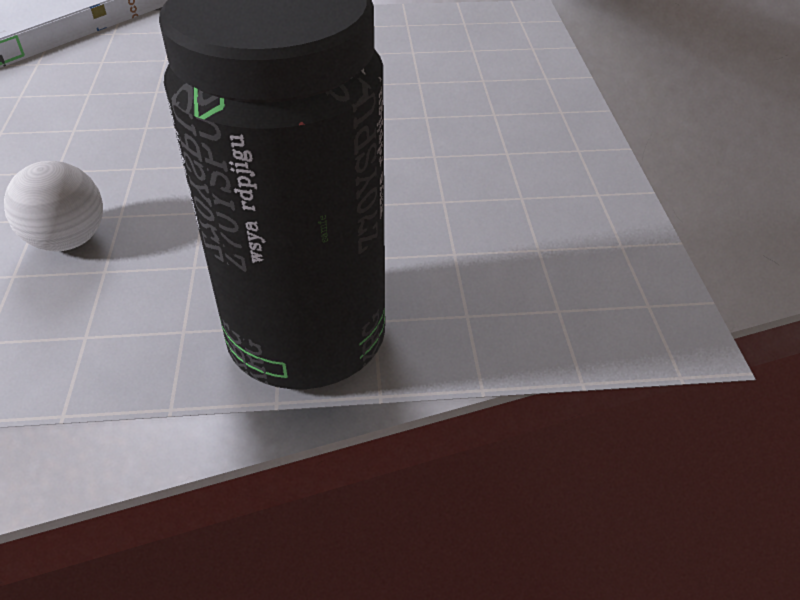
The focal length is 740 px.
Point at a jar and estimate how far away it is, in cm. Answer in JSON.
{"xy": [285, 177], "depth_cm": 20.7}
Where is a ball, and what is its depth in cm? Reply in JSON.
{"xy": [53, 206], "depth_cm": 30.9}
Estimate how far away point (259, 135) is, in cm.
19.7
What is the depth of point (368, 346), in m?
0.277
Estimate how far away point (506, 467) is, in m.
1.050
